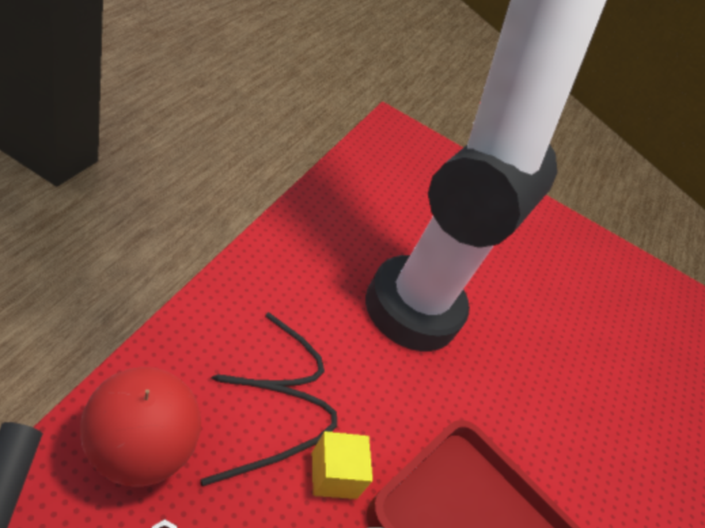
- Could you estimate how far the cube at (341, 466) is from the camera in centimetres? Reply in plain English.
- Its depth is about 46.6 centimeters.
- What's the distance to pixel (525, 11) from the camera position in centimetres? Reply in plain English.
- Depth: 41.3 centimeters.
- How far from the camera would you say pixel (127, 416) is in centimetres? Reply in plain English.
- Pixel (127, 416) sits about 39.9 centimeters away.
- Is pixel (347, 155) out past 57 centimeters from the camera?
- Yes
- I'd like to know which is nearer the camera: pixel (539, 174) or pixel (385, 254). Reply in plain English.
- Pixel (539, 174) is in front.
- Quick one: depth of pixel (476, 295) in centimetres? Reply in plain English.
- Close to 68.7 centimeters.
